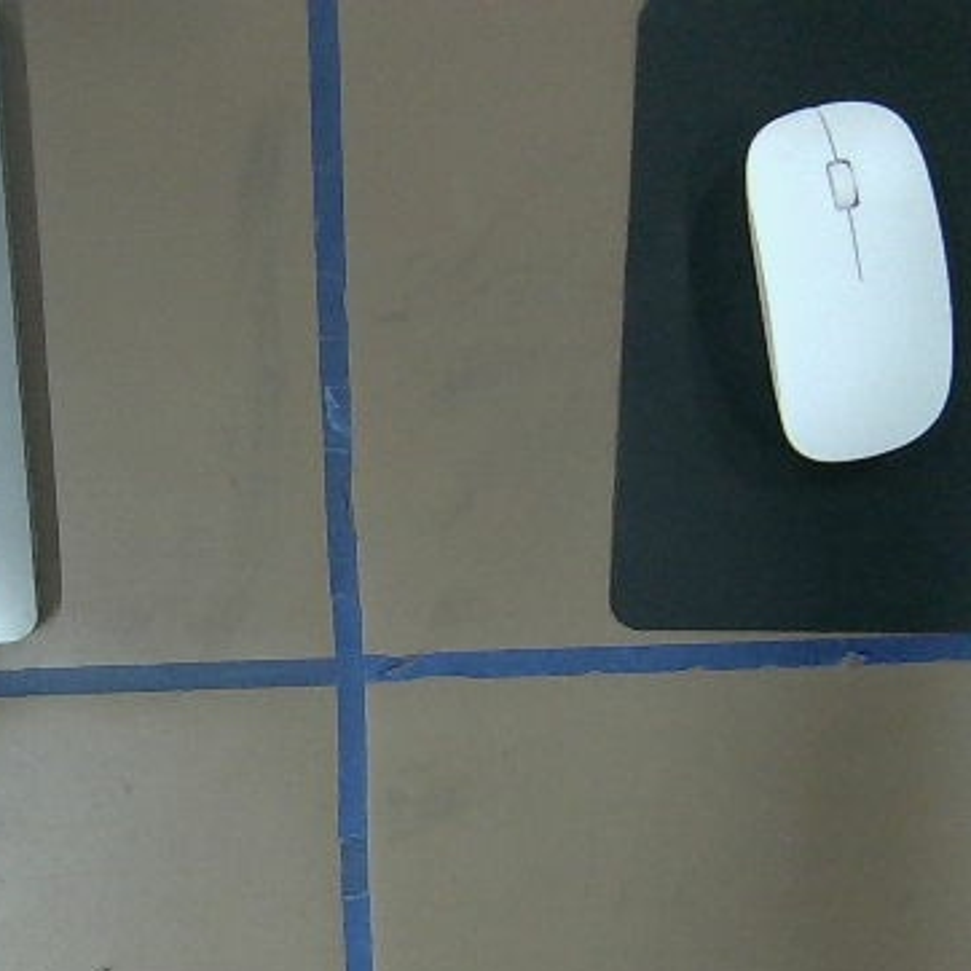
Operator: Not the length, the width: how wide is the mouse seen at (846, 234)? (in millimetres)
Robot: 59
